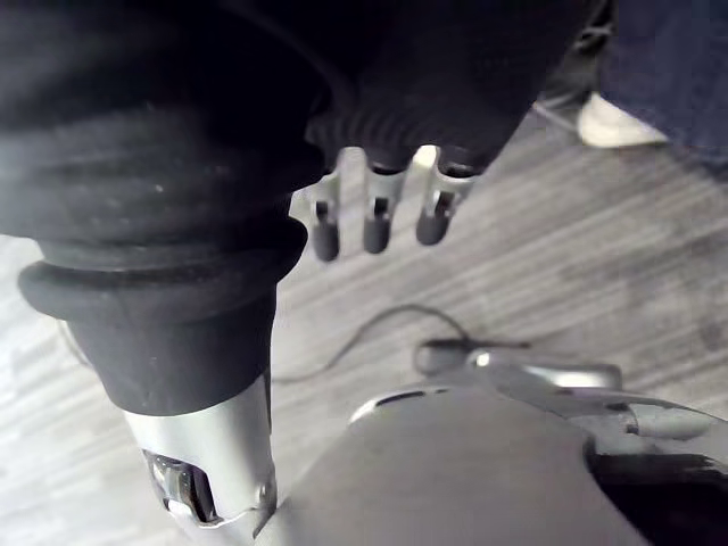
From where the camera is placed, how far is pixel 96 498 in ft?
2.444

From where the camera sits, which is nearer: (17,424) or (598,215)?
(598,215)

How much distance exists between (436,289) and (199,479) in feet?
1.787

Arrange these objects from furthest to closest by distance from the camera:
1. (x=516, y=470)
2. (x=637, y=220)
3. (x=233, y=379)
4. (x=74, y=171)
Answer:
(x=637, y=220), (x=516, y=470), (x=233, y=379), (x=74, y=171)

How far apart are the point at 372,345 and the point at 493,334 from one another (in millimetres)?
200

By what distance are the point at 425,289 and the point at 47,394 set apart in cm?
94.0

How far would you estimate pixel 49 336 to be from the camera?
84.4 centimetres

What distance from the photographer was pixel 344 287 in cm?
63.3

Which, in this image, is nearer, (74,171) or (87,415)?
(74,171)

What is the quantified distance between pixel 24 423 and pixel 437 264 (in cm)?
107.4

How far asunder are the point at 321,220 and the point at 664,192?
622 mm

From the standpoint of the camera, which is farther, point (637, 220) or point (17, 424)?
point (17, 424)

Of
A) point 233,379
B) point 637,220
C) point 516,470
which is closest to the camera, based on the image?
point 233,379

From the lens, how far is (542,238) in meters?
0.553

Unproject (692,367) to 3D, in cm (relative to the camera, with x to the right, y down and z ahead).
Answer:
(47.9, 11.3, 47.8)

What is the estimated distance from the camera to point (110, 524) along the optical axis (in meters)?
0.724

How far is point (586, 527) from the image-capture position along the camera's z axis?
2.74 inches

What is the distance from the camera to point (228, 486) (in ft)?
0.243

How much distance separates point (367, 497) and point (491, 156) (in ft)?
0.330

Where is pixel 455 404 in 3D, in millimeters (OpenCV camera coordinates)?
(40, 47, 137)

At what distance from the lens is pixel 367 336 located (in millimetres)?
607

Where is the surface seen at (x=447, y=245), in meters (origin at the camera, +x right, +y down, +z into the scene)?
(0.161, -0.074, 0.592)

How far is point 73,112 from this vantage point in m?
0.035
